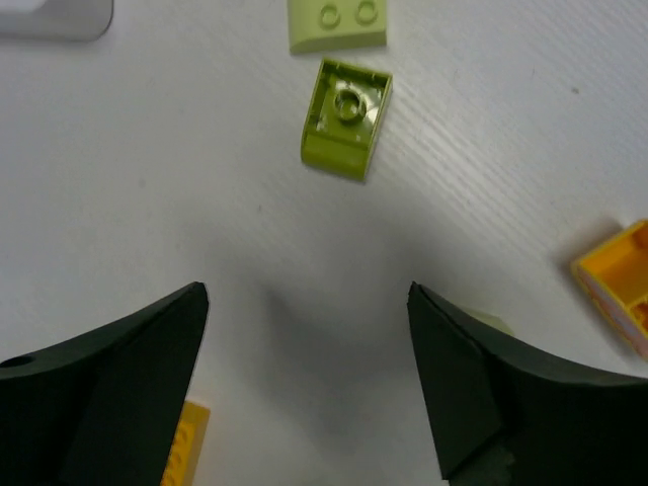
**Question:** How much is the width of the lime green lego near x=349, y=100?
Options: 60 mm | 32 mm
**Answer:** 32 mm

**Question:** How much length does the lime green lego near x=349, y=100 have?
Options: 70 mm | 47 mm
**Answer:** 47 mm

